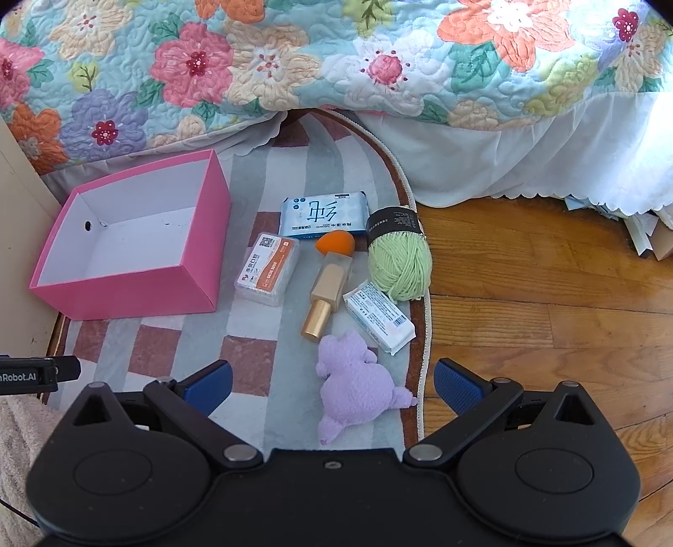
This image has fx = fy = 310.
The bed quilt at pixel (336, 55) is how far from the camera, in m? Approx. 0.299 m.
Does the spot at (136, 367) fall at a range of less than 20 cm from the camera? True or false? False.
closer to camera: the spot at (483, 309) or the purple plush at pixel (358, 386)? The purple plush at pixel (358, 386).
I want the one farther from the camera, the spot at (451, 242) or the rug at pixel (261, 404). The spot at (451, 242).
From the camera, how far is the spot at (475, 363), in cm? Approx. 35.5 cm.
